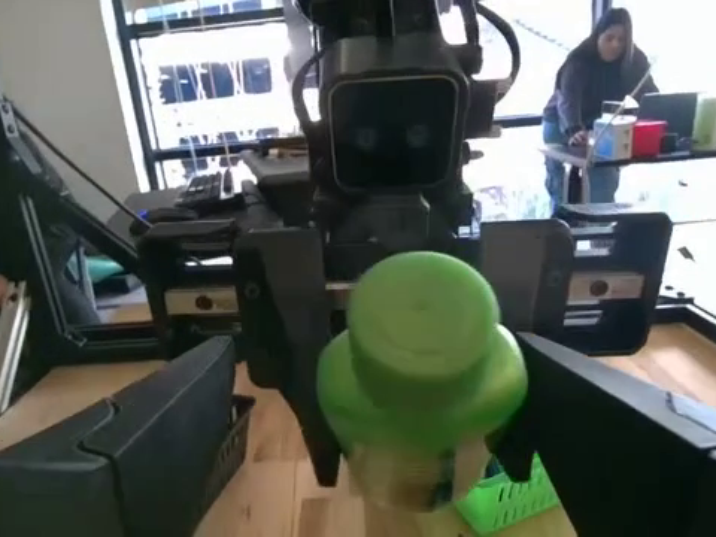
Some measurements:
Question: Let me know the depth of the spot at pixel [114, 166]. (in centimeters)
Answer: approximately 302.4cm

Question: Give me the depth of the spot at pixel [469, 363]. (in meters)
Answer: approximately 0.071m

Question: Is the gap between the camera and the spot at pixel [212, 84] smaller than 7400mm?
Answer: yes

